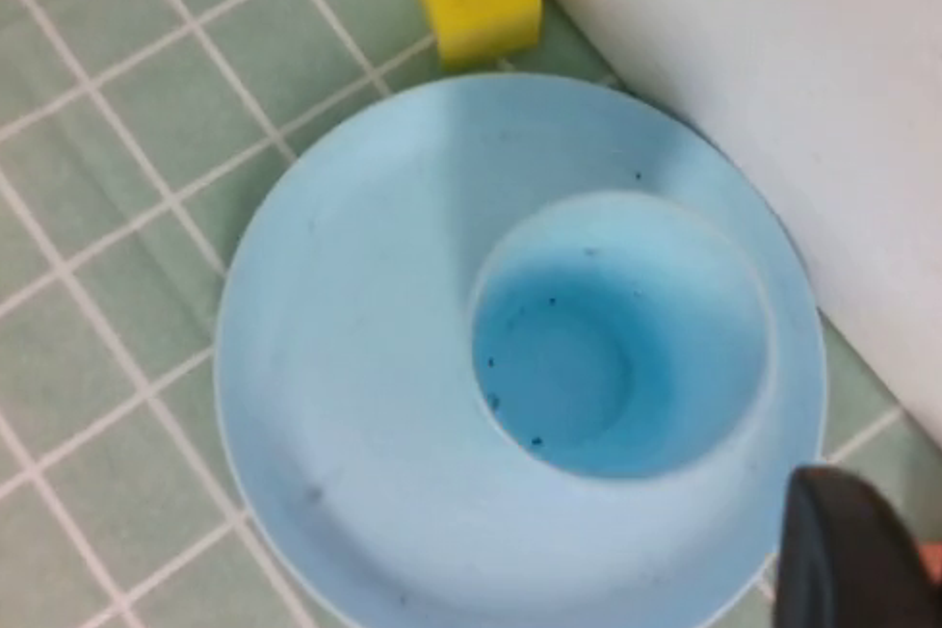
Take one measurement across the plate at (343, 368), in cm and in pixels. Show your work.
Real size ≈ 19.9 cm
Opposite edges: (214, 374), (825, 374)
Apparent size = 825 - 214 = 611 px
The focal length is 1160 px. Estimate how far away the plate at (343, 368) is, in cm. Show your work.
Distance = focal length × real size / apparent size = 1160 × 19.9 / 611 = 37.8 cm
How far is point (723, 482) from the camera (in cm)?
38.7
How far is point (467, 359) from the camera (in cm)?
38.5
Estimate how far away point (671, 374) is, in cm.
36.4
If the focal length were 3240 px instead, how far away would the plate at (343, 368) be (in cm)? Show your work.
Distance = focal length × real size / apparent size = 3240 × 19.9 / 611 = 105.5 cm
